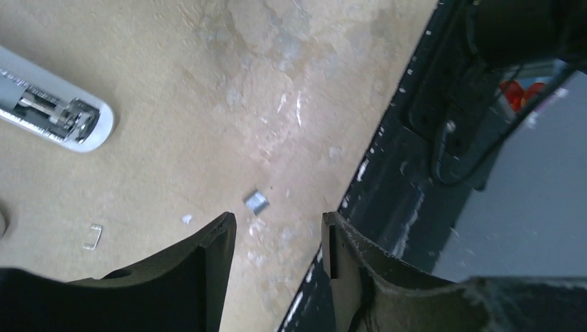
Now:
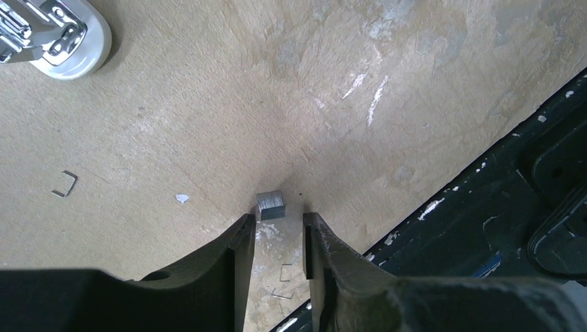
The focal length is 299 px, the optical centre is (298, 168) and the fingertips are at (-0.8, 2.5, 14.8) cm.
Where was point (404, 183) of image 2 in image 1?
[338, 158]
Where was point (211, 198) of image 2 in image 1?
[208, 212]
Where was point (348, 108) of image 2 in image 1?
[283, 118]
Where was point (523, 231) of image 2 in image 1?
[426, 164]
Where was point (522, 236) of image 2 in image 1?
[427, 169]
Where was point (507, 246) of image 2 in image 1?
[422, 179]
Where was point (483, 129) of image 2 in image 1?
[372, 107]
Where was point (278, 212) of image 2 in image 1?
[262, 208]
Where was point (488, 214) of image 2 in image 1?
[400, 161]
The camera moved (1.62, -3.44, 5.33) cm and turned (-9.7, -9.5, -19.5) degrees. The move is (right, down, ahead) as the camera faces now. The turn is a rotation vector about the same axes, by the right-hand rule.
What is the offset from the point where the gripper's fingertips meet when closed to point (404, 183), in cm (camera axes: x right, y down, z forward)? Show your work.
In image 1: (338, 158)
Lens distortion: small
Corrected for the turn = (338, 158) rotated by (9.7, 9.5, 19.5) degrees = (400, 130)
Shift in y = 130 - 183 = -53 px
Pixels from centre = 130 - 168 = -38 px
Depth = (focal length * move down - pixels from centre * move ahead) / shift = (299 * (-3.44) - (-38) * 5.33) / (-53) = (-1028.56 - (-202.54)) / (-53) = -826.02 / (-53) = 15.6 cm
Right of the camera = (x - centre x) * depth / focal length = (404 - 298) * 15.6 / 299 = 5.5 cm
Down from the camera = (y - centre y) * depth / focal length = (183 - 168) * 15.6 / 299 = 0.8 cm
From the fingertips = (right, down, depth) - fingertips = (5.5, 0.8, 15.6) - (-0.8, 2.5, 14.8) = (6.3, -1.7, 0.8) cm
Would closing now pinch that exact spot? no
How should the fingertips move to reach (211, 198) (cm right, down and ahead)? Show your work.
In image 1: (208, 212)
Lens distortion: small
Corrected for the turn = (208, 212) rotated by (9.7, 9.5, 19.5) degrees = (259, 138)
Shift in y = 138 - 198 = -60 px
Pixels from centre = 138 - 168 = -30 px
Depth = (focal length * move down - pixels from centre * move ahead) / shift = (299 * (-3.44) - (-30) * 5.33) / (-60) = (-1028.56 - (-159.9)) / (-60) = -868.66 / (-60) = 14.5 cm
Right of the camera = (x - centre x) * depth / focal length = (211 - 298) * 14.5 / 299 = -4.2 cm
Down from the camera = (y - centre y) * depth / focal length = (198 - 168) * 14.5 / 299 = 1.5 cm
From the fingertips = (right, down, depth) - fingertips = (-4.2, 1.5, 14.5) - (-0.8, 2.5, 14.8) = (-3.4, -1.0, -0.3) cm
Would closing now pinch that exact spot? maybe
